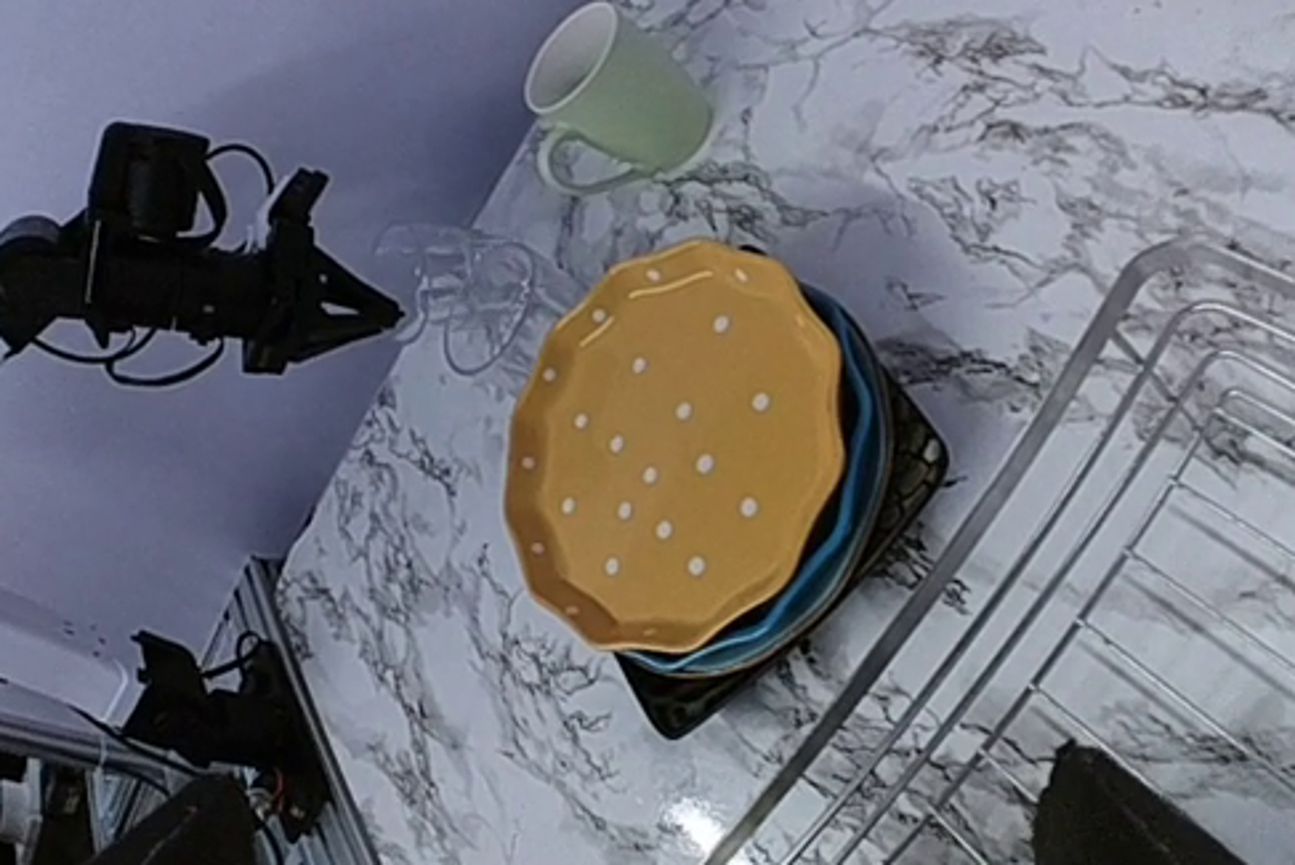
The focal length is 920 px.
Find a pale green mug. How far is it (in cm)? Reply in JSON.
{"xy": [607, 89], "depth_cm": 52.4}
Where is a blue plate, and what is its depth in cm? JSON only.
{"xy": [772, 626], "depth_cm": 36.0}
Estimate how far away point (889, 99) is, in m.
0.483
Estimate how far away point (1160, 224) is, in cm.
34.4
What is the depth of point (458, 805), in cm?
52.1
